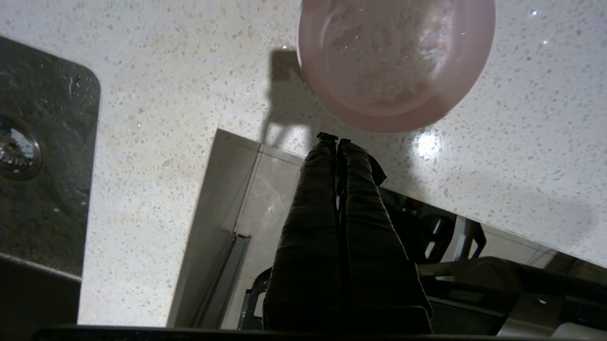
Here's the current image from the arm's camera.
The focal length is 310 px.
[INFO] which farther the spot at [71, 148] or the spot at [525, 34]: spot at [71, 148]
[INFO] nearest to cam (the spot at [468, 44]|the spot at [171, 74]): spot at [468, 44]
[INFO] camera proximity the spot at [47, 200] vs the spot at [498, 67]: spot at [498, 67]
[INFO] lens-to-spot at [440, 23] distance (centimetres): 22.3
